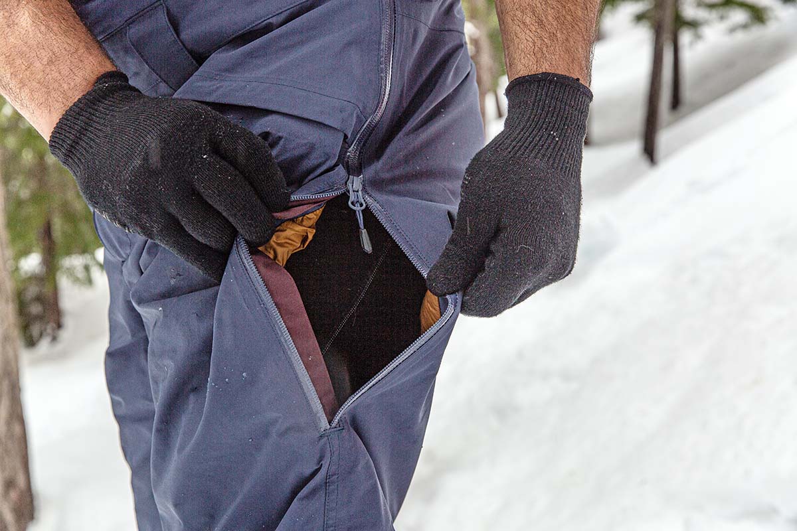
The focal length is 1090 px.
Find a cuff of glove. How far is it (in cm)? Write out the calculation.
Position in the image: (82, 116)
Endpoints: (54, 155), (117, 71)
Span in the image = √((117 - 54)² + (155 - 71)²) = 105 px
Actual span ≈ 7.8 cm
Depth = focal length · actual span / span in the image = 1090 · 7.8 / 105 = 81.0 cm
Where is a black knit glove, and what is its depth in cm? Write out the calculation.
Position in the image: (519, 200)
Endpoints: (477, 314), (565, 75)
Span in the image = √((565 - 477)² + (314 - 75)²) = 255 px
Actual span ≈ 18.5 cm
Depth = focal length · actual span / span in the image = 1090 · 18.5 / 255 = 79.1 cm
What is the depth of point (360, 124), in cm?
81.8
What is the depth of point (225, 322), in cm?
80.3
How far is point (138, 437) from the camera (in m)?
0.956
